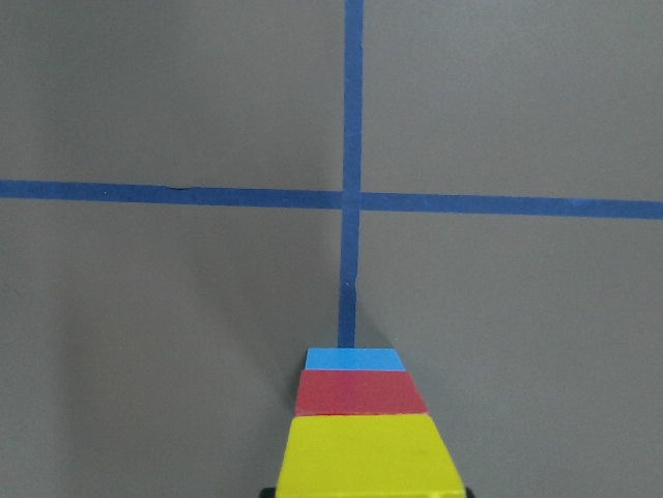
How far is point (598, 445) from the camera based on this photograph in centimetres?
28.0

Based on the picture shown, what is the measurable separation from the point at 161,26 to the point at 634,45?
25.7cm

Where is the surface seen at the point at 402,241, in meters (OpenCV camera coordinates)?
(0.040, -0.006, 0.270)

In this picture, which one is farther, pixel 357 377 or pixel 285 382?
pixel 285 382

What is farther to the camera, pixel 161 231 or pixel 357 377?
pixel 161 231

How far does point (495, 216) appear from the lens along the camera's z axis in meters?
0.269

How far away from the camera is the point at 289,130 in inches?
10.42

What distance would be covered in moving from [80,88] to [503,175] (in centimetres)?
23.8

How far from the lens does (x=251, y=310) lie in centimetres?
27.4

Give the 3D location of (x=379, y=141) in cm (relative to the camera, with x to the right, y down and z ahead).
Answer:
(2.7, -6.0, 26.5)

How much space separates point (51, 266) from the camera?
27.1 cm

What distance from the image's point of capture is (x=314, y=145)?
0.871 feet

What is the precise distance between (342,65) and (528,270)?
0.504 feet

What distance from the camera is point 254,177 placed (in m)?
0.267

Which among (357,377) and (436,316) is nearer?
(357,377)

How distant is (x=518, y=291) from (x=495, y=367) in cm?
4.6

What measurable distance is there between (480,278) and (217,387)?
0.534 feet

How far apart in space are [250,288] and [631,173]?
0.729 ft

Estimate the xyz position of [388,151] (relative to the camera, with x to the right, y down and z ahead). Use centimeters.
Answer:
(3.2, -5.5, 26.6)

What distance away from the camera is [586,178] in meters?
0.267

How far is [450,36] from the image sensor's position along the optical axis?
26.0cm
